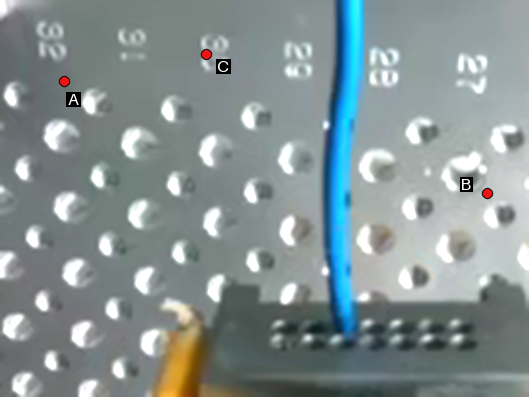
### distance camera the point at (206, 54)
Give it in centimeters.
23.6

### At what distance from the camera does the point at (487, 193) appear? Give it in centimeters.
23.4

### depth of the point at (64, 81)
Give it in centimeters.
24.8

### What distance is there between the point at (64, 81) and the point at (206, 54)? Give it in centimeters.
3.7

